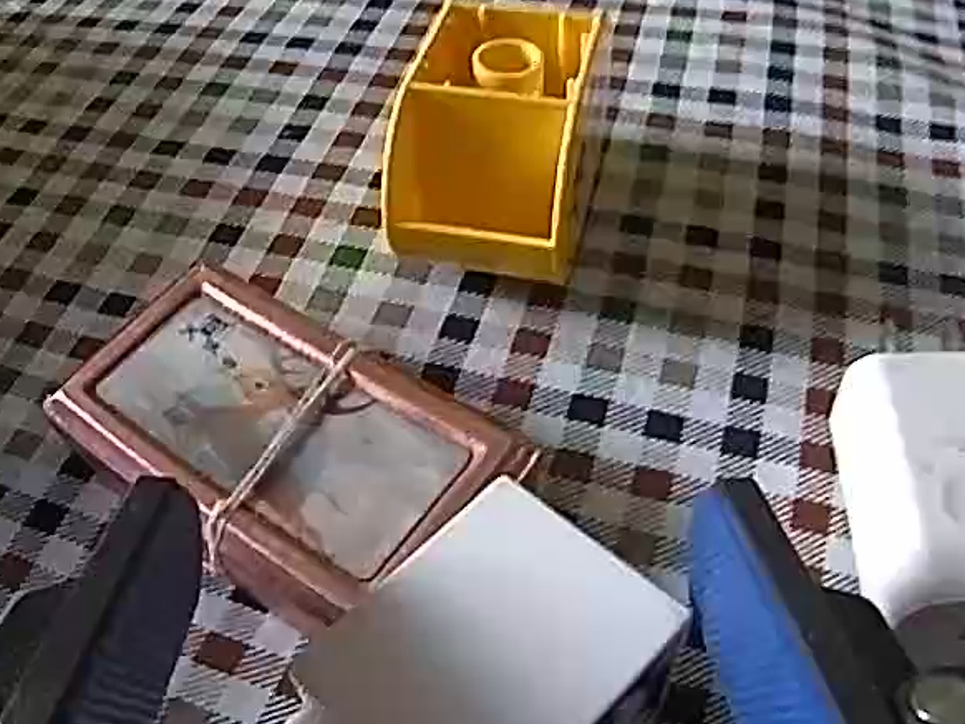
Does a band rising from the image's bottom edge touch the white block @ column 488, row 676 before it touches the yellow toy block @ column 496, row 138? Answer: yes
Using a camera frame where z increases straight out from the lens, is the z value of the yellow toy block @ column 496, row 138 larger than that of the white block @ column 488, row 676? Answer: yes
Does reaching the yellow toy block @ column 496, row 138 with the camera take a longer move than reaching the white block @ column 488, row 676? Answer: yes
